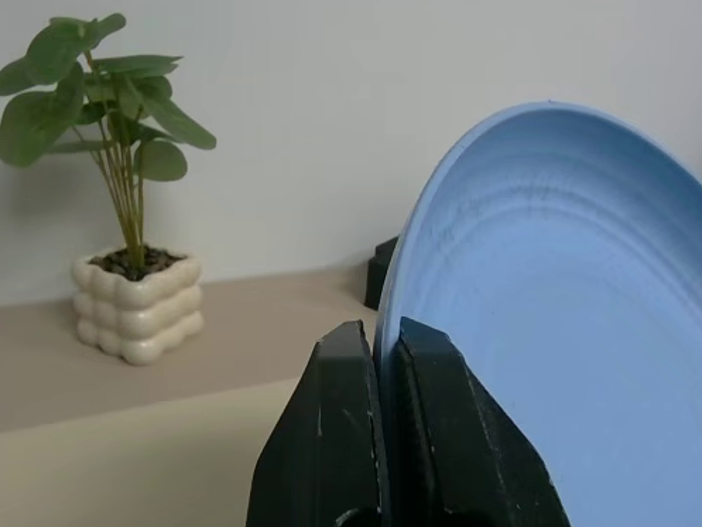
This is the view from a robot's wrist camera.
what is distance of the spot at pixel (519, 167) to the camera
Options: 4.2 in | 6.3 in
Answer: 6.3 in
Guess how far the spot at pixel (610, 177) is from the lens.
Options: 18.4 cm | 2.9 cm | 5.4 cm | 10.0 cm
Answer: 18.4 cm
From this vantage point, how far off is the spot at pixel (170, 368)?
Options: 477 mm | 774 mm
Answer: 477 mm
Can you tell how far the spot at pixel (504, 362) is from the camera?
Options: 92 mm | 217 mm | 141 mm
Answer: 141 mm
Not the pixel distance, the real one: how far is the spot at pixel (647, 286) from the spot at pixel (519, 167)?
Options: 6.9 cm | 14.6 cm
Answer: 6.9 cm
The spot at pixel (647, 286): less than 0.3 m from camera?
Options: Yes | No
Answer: Yes
